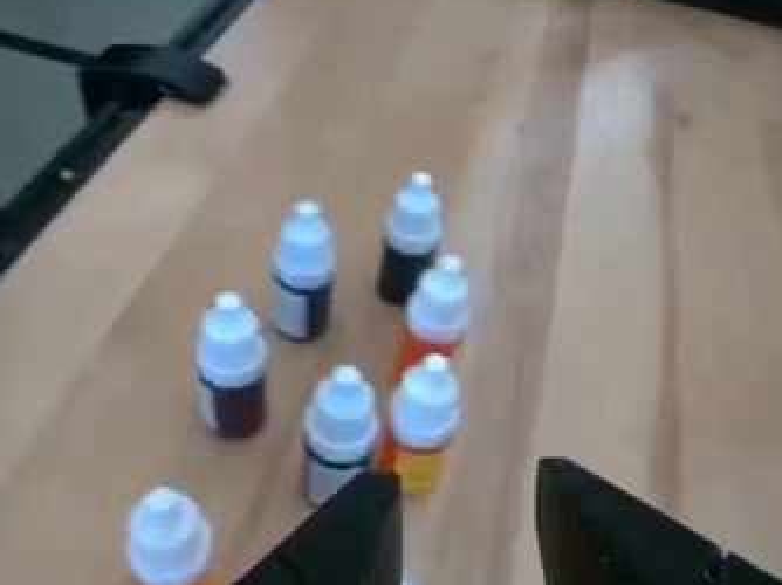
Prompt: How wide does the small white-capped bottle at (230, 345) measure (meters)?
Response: 0.018

